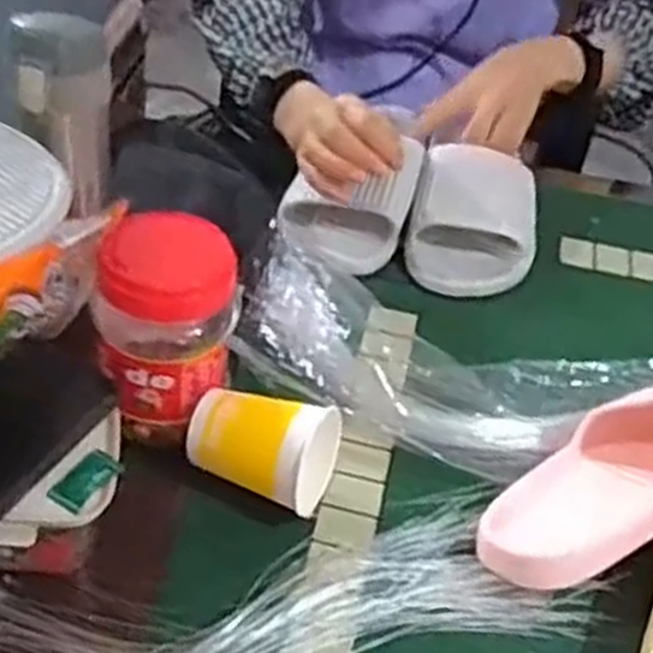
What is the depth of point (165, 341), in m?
0.592
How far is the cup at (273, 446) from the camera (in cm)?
62.0
